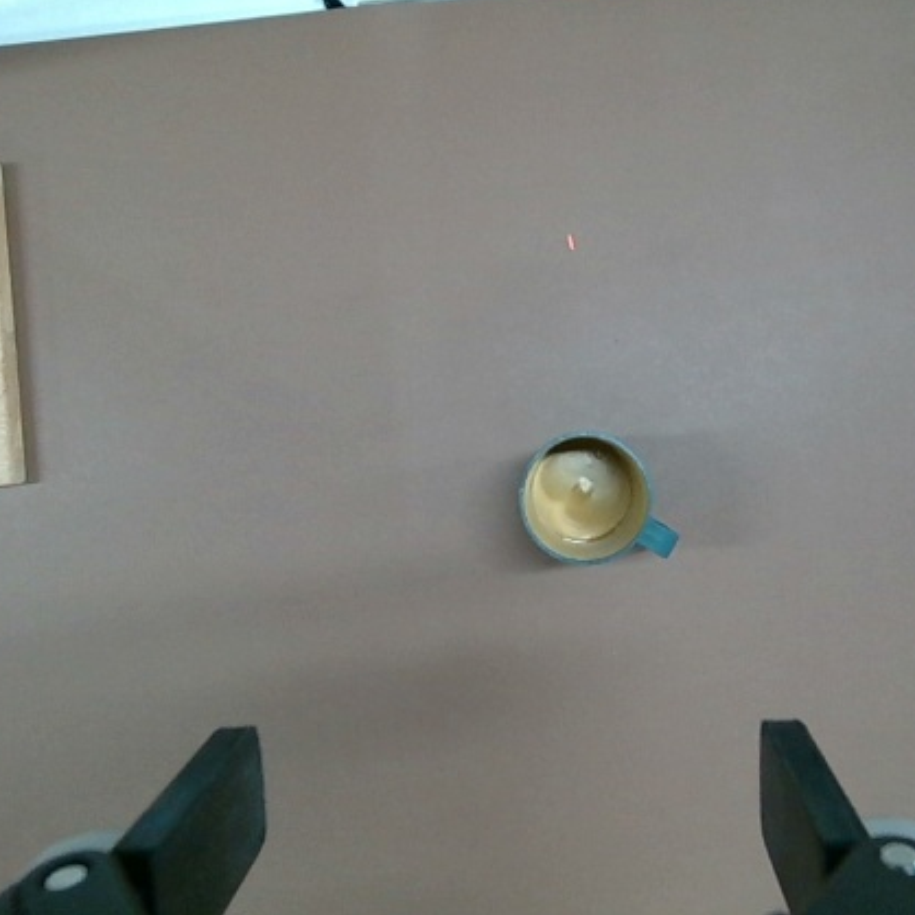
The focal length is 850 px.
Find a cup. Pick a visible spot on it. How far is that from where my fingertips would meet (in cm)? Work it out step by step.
Where the fingertips would meet: pixel (512, 738), depth ≈ 16.4 cm
Cup: pixel (585, 491), depth ≈ 61.6 cm
Forward = object depth - fingertip depth = 61.6 - 16.4 = 45.2 cm
Right of the fingertips ≈ 2.4 cm
Down from the fingertips ≈ -1.5 cm
Distance = √(forward² + right² + down²) = √(45.2² + 2.4² + (-1.5)²) = 45.3 cm
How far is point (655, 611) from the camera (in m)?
0.615
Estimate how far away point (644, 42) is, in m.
0.625
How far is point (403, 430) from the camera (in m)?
0.619
